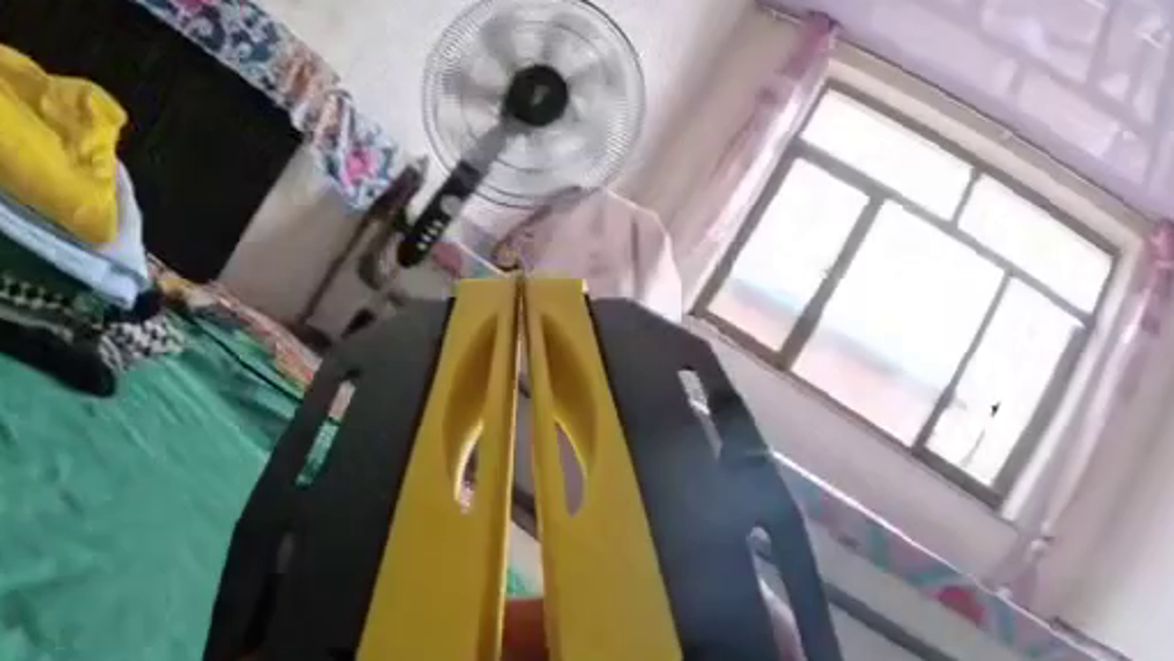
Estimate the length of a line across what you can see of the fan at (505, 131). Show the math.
Actual size ~ 59.4 cm
Edge pixels: (459, 16), (536, 206)
Size in pixels = sqrt((536 - 459)**2 + (206 - 16)**2) = 205 px
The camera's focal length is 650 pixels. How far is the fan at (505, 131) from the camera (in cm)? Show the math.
Distance = focal length * actual size / size in pixels = 650 * 59.4 / 205 = 188.3 cm
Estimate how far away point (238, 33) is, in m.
1.469
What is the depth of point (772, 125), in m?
4.650
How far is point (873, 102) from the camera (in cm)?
479.8
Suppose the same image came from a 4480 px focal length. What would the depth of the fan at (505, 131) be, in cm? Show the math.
Distance = focal length * actual size / size in pixels = 4480 * 59.4 / 205 = 1298.1 cm
